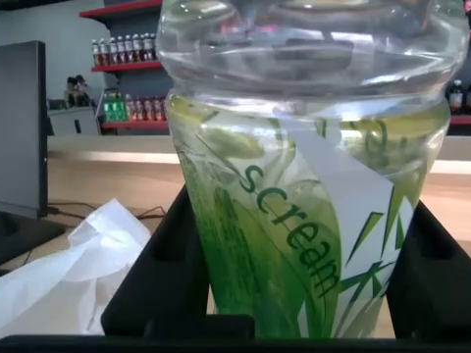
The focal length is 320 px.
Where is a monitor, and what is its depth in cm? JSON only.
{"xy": [0, 73], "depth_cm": 50.8}
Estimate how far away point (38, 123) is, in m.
0.484
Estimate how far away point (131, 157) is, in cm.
62.4
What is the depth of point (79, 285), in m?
0.360
